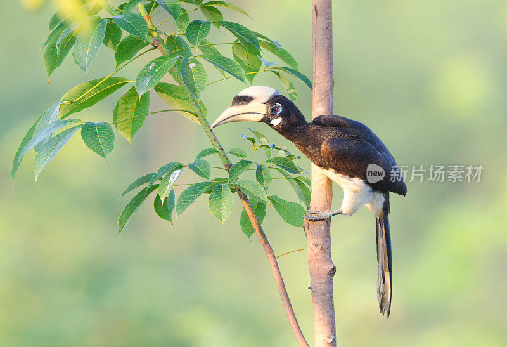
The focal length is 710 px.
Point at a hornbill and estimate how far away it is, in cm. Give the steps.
Location: (336, 162)
Opposite edges: (262, 85), (391, 289)
Size in pixels = √((391 − 262)² + (289 − 85)²) = 241 px
Actual size ≈ 48.0 cm
Depth = focal length × actual size ÷ size in pixels = 710 × 48.0 ÷ 241 = 141.4 cm
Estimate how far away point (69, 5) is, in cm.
122.3
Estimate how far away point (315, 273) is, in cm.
132.3
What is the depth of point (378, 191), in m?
1.491
